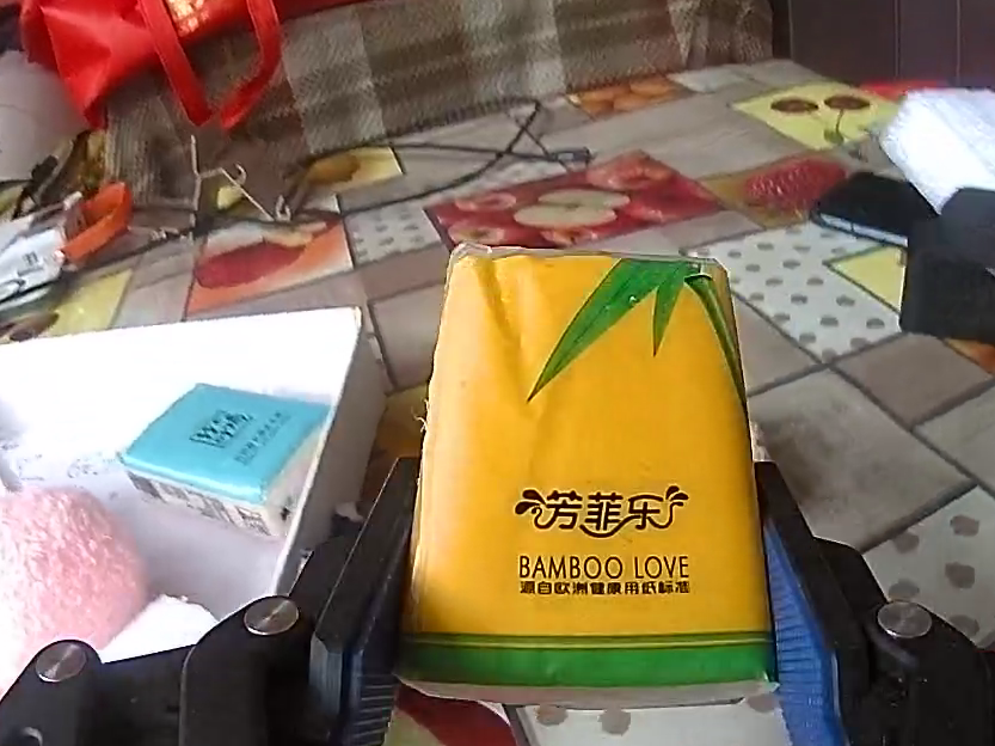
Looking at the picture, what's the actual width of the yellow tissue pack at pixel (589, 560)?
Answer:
4.6 centimeters
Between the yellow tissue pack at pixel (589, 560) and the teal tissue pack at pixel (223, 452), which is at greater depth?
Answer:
the teal tissue pack
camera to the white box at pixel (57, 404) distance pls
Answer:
28.2 centimeters
